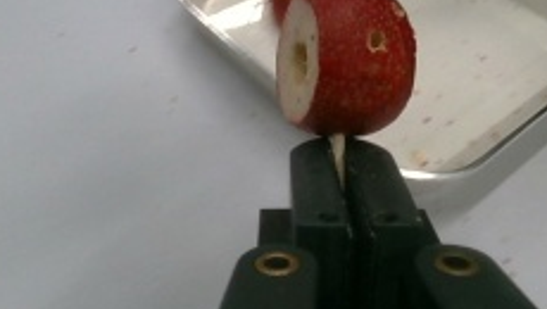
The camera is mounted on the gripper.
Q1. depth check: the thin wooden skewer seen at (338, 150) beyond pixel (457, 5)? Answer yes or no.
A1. No

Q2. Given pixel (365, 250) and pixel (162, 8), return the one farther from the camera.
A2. Pixel (162, 8)

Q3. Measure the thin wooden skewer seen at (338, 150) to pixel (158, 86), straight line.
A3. 12.0 cm

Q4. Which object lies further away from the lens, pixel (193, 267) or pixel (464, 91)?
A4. Pixel (464, 91)

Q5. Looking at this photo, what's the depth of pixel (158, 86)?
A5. 20.2 cm

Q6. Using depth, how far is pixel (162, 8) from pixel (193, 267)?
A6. 13.0 cm

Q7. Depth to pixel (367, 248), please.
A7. 7.6 cm

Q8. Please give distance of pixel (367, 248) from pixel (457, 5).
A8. 19.9 cm

